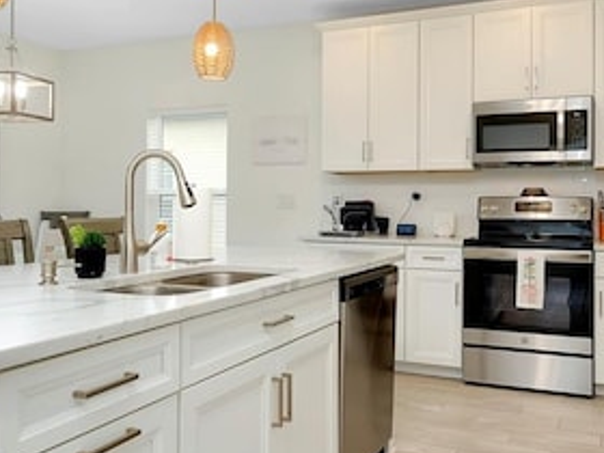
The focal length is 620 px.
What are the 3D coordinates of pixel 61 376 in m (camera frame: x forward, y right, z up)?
(1.11, -0.42, -0.26)

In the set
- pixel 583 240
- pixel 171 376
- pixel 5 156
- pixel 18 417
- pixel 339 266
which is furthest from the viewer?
pixel 5 156

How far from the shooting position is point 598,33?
3.84 meters

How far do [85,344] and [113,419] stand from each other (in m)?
0.18

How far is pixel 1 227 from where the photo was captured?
285 centimetres

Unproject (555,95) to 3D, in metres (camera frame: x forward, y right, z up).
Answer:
(3.99, 1.66, 0.86)

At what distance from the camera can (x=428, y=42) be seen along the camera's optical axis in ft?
14.3

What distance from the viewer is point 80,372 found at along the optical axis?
1149 mm

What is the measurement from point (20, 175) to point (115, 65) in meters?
1.35

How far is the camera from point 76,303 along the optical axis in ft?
4.85

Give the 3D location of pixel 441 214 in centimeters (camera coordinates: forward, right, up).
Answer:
(461, 105, 9)

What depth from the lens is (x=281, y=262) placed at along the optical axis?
2426 mm

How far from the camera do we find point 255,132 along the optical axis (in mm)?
5361

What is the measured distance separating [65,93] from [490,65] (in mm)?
4186

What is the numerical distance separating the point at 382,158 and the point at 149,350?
3.44 metres

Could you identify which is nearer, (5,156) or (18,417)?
(18,417)

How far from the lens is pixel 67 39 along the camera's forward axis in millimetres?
5852

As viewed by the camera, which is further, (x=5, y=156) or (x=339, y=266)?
(x=5, y=156)

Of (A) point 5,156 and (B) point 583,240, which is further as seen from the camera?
(A) point 5,156

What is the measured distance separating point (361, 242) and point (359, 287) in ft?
7.00

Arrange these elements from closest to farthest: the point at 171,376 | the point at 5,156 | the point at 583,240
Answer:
the point at 171,376 < the point at 583,240 < the point at 5,156

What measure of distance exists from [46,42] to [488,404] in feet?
16.5

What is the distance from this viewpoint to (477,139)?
4173 mm
